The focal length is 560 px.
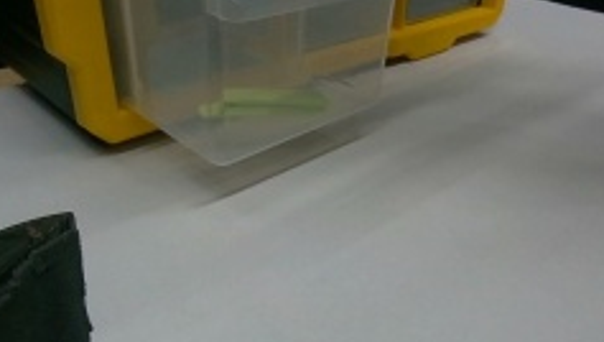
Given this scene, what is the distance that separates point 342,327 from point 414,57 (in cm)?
30.3

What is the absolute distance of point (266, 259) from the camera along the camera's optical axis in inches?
9.10

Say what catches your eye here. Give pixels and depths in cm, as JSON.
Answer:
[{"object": "drawer", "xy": [261, 52], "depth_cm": 24.3}]

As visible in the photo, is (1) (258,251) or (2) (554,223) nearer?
(1) (258,251)

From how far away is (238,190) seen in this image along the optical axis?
278 mm

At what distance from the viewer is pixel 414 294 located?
0.706ft

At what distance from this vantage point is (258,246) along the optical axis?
239mm

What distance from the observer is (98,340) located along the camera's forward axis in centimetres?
18.9

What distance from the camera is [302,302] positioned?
20.9 cm

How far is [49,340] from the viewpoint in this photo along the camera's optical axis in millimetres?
80

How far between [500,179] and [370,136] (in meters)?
0.08

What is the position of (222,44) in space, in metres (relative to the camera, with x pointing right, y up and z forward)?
(-0.032, 0.050, 0.227)

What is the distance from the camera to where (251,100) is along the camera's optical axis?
0.823ft

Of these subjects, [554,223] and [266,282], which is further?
[554,223]

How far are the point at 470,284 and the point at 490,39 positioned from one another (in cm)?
35.1

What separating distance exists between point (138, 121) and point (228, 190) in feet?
0.22

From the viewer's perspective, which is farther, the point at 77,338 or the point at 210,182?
the point at 210,182

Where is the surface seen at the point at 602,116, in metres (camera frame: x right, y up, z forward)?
(0.201, 0.036, 0.372)
